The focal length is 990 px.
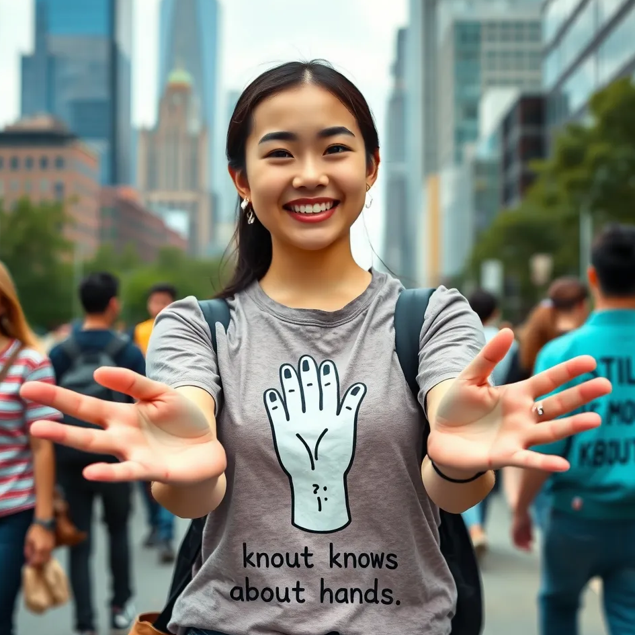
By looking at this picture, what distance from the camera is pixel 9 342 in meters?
4.16

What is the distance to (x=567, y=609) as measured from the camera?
12.6 ft

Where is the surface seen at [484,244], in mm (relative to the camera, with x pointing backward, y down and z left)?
(-52631, -3878, -8825)

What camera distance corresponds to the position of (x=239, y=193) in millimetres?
2314

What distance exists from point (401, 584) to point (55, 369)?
155 inches

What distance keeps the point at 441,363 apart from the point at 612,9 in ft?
125

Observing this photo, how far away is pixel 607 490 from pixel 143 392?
2347mm

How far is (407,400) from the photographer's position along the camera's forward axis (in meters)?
2.01

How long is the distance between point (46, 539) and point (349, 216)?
2537mm

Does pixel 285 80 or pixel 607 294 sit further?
pixel 607 294

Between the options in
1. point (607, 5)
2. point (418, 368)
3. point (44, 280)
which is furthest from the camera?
point (44, 280)

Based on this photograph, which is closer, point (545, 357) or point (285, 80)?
point (285, 80)

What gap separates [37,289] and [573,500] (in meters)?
50.9

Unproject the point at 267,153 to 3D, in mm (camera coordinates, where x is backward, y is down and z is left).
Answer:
(-2117, -349, 106)

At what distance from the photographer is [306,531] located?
6.51 ft

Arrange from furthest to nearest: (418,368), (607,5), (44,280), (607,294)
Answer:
(44,280), (607,5), (607,294), (418,368)

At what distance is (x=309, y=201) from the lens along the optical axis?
2112 millimetres

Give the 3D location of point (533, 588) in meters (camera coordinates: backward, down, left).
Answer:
(-6.30, 1.72, -1.37)

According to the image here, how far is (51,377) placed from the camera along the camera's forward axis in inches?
160

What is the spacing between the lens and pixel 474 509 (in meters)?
7.08

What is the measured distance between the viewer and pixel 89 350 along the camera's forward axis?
5.50 m

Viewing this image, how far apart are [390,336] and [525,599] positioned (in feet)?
14.6

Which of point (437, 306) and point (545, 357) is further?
point (545, 357)
